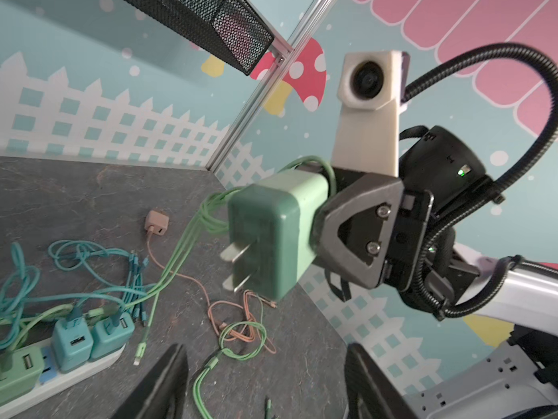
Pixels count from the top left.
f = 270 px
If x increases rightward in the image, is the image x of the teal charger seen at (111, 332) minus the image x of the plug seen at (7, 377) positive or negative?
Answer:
positive
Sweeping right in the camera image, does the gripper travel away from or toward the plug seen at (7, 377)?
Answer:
away from
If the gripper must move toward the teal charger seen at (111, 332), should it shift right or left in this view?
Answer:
left
